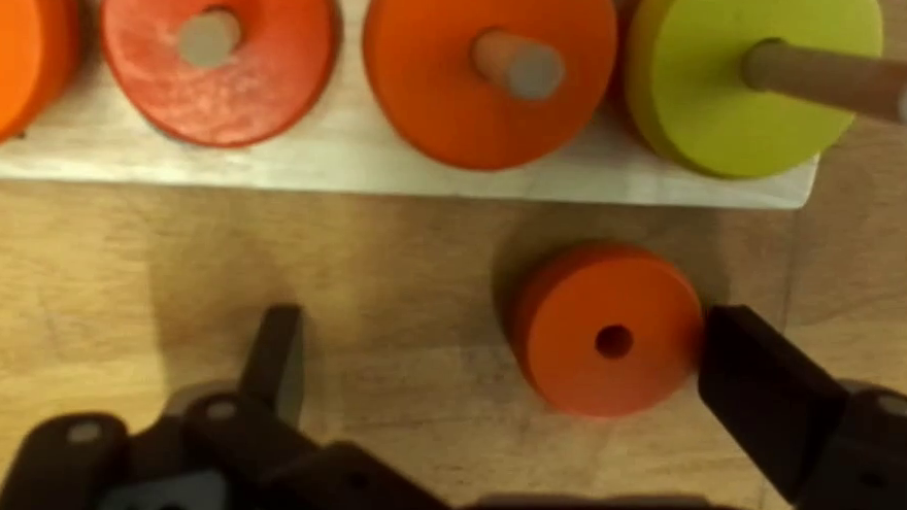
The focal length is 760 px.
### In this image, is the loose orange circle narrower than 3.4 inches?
yes

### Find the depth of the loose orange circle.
~5.8 inches

